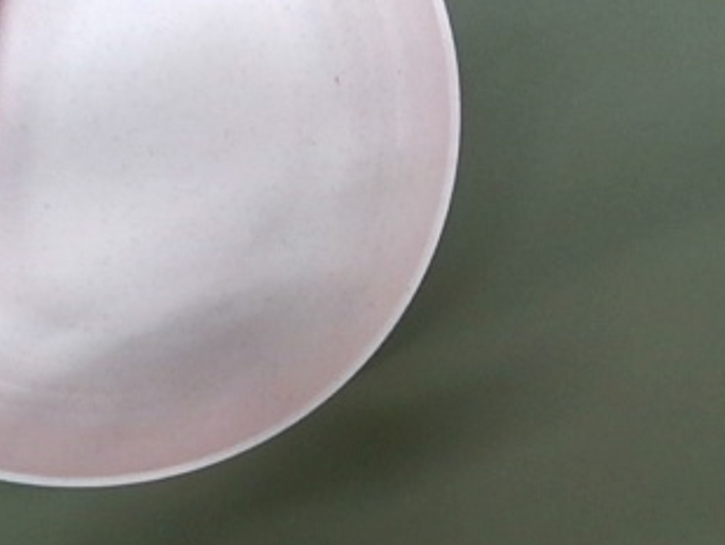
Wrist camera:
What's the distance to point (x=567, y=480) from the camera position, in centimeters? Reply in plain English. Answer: The distance between the camera and point (x=567, y=480) comes out to 31.0 centimeters.
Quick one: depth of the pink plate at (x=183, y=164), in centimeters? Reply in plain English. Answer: The depth of the pink plate at (x=183, y=164) is 25.7 centimeters.
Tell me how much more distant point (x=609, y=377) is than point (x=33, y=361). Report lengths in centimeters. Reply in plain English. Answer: The extra depth of point (x=609, y=377) over point (x=33, y=361) is 4.4 centimeters.
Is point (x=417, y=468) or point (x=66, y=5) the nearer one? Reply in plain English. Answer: Of point (x=66, y=5) and point (x=417, y=468), the one nearer the lens is point (x=66, y=5).
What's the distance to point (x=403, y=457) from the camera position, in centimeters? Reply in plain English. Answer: The depth at point (x=403, y=457) is 29.6 centimeters.
